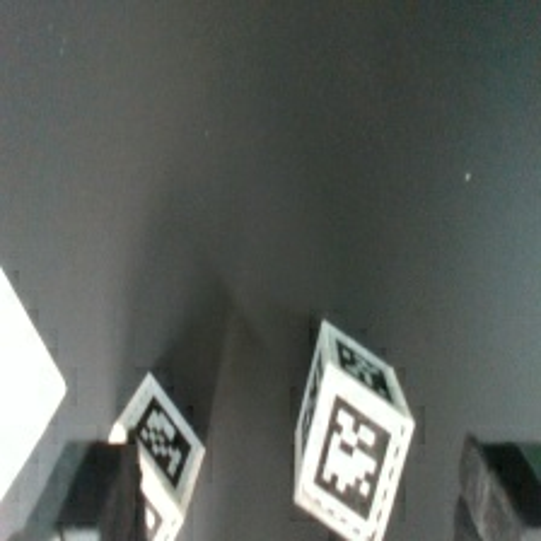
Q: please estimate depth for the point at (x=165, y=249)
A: 15.7 centimetres
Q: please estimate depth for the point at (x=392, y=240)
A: 15.0 centimetres
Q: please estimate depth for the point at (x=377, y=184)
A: 14.8 centimetres
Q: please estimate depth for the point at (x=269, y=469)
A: 16.4 centimetres
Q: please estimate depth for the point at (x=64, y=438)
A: 17.0 centimetres
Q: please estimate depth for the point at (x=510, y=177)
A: 14.4 centimetres
